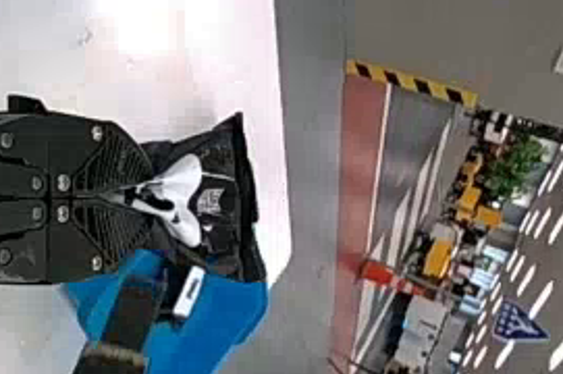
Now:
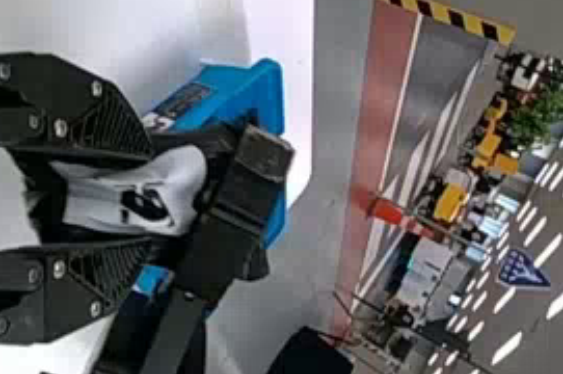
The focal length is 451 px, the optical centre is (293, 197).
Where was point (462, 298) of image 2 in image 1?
[462, 355]
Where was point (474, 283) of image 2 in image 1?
[473, 338]
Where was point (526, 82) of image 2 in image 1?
[498, 135]
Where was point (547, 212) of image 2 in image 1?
[535, 260]
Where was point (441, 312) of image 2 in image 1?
[442, 372]
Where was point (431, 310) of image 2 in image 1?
[432, 370]
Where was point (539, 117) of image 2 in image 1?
[514, 167]
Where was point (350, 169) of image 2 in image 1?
[335, 232]
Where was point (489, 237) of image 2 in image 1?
[482, 289]
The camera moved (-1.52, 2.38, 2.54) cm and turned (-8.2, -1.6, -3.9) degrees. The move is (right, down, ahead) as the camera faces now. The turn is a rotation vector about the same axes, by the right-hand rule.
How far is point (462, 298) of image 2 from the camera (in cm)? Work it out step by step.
Same point in image 1: (462, 355)
Lens distortion: small
With the camera's turn undone = (462, 355) rotated by (8.2, 1.6, 3.9) degrees = (461, 298)
Disparity in x = 461 − 462 = -1 px, too small to triangulate
Depth by eye ≈ 793.8 cm
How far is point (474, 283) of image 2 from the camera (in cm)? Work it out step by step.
Same point in image 1: (473, 338)
Lens distortion: small
With the camera's turn undone = (473, 338) rotated by (8.2, 1.6, 3.9) degrees = (473, 283)
Disparity in x = 473 − 474 = -1 px, too small to triangulate
Depth by eye ≈ 791.2 cm
